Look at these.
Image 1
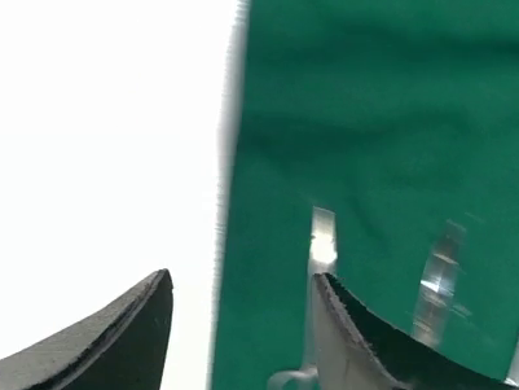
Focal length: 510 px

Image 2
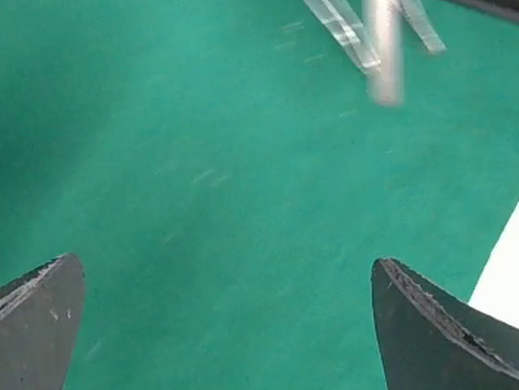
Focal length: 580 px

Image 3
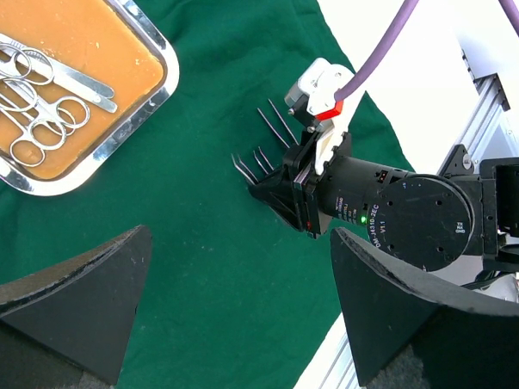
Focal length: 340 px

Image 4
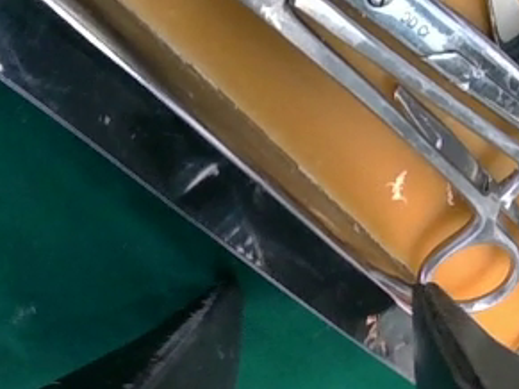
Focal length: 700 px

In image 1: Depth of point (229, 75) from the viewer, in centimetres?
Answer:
The photo places point (229, 75) at a depth of 25.4 centimetres.
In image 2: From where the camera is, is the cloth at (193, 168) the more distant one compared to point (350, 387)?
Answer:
Nope
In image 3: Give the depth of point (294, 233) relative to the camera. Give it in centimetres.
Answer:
Point (294, 233) sits 42.6 centimetres from the camera.
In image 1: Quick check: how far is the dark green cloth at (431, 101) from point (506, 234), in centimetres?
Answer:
Straight-line distance, the dark green cloth at (431, 101) to point (506, 234): 9.1 centimetres.
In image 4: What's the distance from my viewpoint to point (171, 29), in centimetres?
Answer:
The camera sees point (171, 29) at a depth of 11.2 centimetres.
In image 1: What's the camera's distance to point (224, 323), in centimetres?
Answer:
Measured from the camera, point (224, 323) is 29.1 centimetres away.
